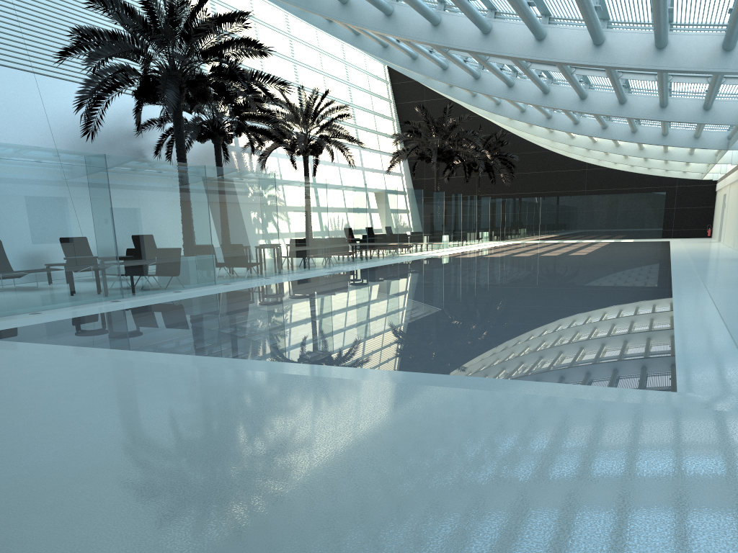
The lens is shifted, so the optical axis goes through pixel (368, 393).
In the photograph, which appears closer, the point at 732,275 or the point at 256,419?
the point at 256,419

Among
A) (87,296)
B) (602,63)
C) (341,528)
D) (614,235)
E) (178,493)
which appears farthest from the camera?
(614,235)

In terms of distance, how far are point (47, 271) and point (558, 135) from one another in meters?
23.5

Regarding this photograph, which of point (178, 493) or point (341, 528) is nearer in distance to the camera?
point (341, 528)

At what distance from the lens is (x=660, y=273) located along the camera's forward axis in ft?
49.1

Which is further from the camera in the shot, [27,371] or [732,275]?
[732,275]

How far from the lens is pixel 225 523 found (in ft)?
9.16

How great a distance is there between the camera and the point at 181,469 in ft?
11.3

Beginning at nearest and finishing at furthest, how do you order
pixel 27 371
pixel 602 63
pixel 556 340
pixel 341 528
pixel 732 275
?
pixel 341 528
pixel 27 371
pixel 556 340
pixel 602 63
pixel 732 275

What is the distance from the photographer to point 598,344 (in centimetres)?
676

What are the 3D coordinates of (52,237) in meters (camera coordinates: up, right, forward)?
(2.66, -5.38, 10.69)

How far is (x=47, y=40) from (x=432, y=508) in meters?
21.3

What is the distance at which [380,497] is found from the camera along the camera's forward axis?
9.89ft

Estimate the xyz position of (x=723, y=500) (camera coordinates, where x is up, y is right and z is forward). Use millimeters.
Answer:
(-491, 1630, 2885)

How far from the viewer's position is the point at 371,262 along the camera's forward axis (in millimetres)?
21888

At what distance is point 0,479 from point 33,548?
3.13 ft

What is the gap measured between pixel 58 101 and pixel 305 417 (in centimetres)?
1877

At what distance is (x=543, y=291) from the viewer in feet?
38.9

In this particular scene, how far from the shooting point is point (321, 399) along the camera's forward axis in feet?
15.6

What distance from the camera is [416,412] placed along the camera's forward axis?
4.34 m

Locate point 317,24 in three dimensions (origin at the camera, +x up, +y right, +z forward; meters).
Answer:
(10.77, -1.50, 18.31)

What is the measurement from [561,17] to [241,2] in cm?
2218

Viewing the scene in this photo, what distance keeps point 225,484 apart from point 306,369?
9.16ft
